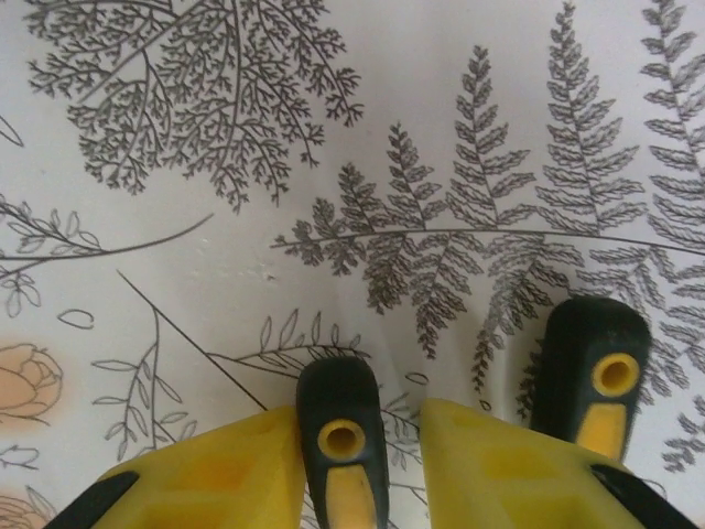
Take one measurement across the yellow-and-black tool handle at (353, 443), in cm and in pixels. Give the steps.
Actual size ≈ 1.5 cm
Edges: (302, 450), (383, 440)
Size in the image = √((383 - 302)² + (450 - 440)²) = 82 px
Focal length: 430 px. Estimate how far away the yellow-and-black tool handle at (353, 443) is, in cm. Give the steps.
Distance = focal length · actual size / size in the image = 430 · 1.5 / 82 = 7.9 cm
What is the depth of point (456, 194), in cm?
8.5
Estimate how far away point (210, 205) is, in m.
0.084
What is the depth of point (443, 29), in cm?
8.0
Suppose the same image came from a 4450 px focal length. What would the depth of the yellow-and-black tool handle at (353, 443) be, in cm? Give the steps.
Distance = focal length · actual size / size in the image = 4450 · 1.5 / 82 = 81.4 cm
